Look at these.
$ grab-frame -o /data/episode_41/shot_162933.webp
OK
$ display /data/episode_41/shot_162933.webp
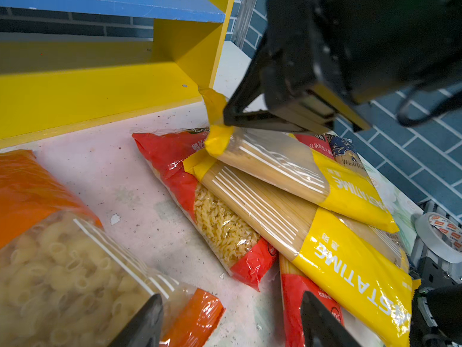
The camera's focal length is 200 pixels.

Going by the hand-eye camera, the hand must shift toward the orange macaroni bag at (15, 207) up.
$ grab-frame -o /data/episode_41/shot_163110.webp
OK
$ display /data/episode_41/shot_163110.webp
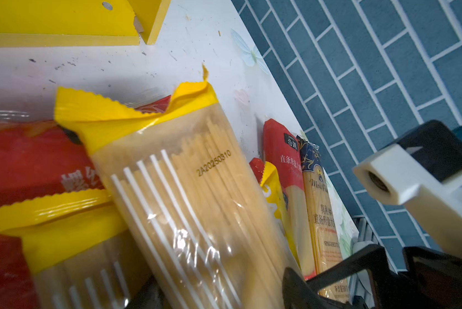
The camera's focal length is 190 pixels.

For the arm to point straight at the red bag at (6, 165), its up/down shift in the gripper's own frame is 2.0 inches up.
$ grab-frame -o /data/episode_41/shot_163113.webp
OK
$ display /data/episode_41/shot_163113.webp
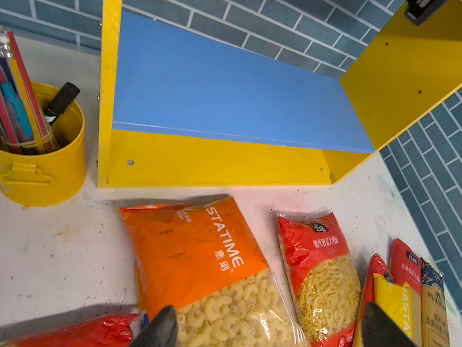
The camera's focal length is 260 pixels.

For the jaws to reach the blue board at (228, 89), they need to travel 2.3 inches to the left, 0.1 inches up and 14.1 inches forward.
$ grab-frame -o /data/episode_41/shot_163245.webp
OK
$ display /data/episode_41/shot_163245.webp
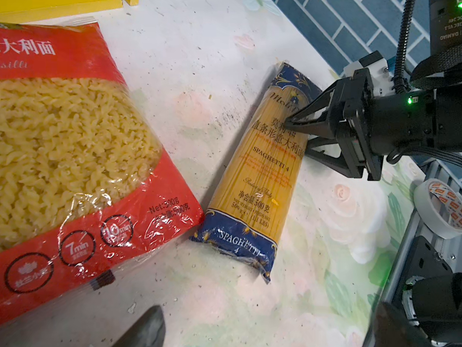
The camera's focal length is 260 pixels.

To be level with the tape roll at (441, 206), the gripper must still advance 11.2 inches.
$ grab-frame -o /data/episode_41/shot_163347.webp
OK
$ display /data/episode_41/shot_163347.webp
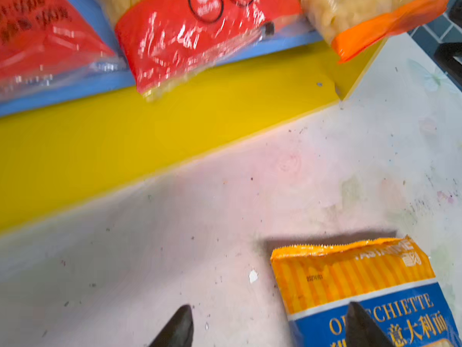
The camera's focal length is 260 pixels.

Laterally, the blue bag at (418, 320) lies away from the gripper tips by 5.8 inches to the right.
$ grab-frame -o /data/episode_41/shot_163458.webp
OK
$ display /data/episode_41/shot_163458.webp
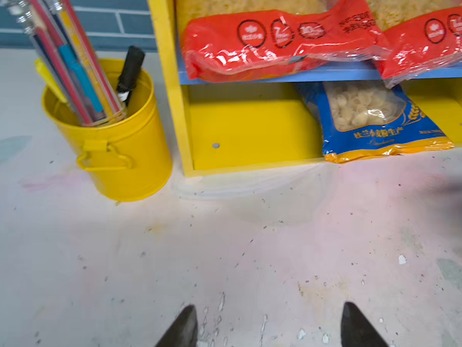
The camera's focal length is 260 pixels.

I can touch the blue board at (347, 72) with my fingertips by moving 3.3 inches to the right, 1.9 inches up and 8.3 inches forward.
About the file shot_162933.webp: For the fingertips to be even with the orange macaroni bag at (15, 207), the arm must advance 2.4 inches.
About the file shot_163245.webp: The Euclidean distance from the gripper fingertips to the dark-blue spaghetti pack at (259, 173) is 6.9 inches.
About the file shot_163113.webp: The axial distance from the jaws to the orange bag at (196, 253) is 7.5 inches.
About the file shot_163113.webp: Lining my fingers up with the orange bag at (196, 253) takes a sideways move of 3.5 inches to the left.
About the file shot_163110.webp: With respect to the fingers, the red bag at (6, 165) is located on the left.
